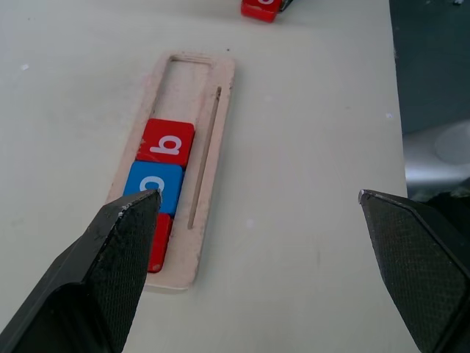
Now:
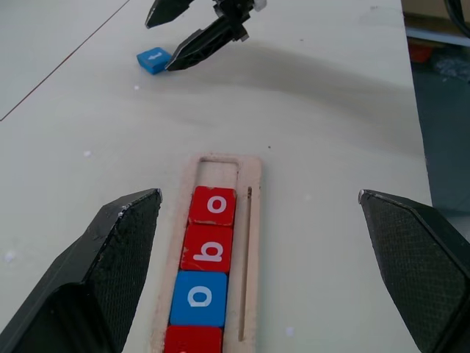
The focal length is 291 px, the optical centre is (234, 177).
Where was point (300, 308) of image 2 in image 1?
[255, 199]
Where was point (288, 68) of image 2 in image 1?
out of view
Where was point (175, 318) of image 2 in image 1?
hidden
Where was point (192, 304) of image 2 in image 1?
hidden
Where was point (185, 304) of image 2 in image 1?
hidden
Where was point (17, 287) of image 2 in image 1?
out of view
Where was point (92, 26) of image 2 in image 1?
out of view
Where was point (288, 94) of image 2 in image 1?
out of view
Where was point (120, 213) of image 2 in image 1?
on the gripper
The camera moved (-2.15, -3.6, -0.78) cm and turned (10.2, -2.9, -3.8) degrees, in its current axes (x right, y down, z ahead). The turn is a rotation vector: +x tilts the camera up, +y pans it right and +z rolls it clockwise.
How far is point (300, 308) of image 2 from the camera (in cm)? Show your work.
Match in image 1: (255, 199)
Lens distortion: small
Corrected for the turn = (255, 199) rotated by (-10.2, 2.9, 3.8) degrees = (267, 255)
Parallax in y = 255 − 308 = -53 px
Pixels from centre = 255 − 177 = 78 px
Depth = (focal length × move down − pixels from centre × move ahead) / parallax = (291 × (-3.6) − 78 × (-0.78)) / (-53) = (-1047.6 − (-60.84)) / (-53) = -986.76 / (-53) = 18.6 cm
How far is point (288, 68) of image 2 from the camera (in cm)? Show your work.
Match in image 1: out of view, so can't triangulate
Depth ≈ 32.3 cm
